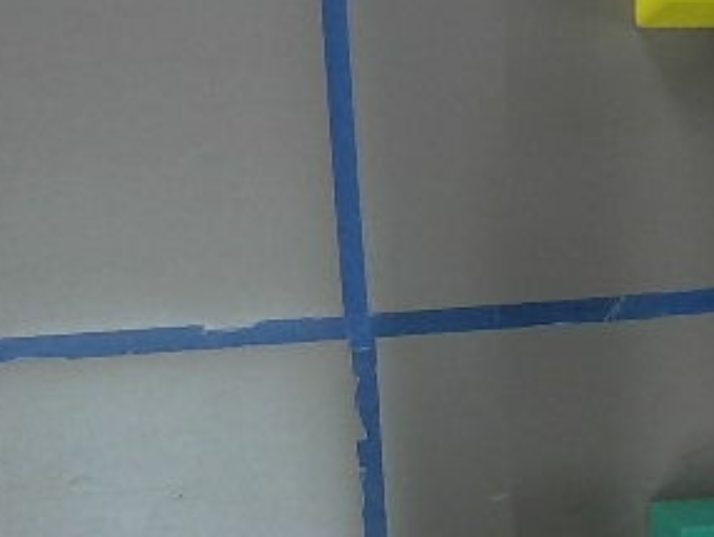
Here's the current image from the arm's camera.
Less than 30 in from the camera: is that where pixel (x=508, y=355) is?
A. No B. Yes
B

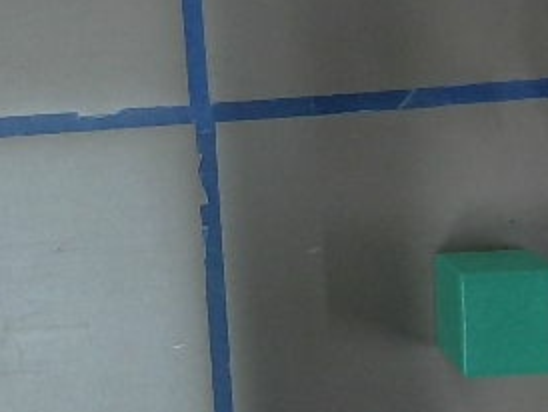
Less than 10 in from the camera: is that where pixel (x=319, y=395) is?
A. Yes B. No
B

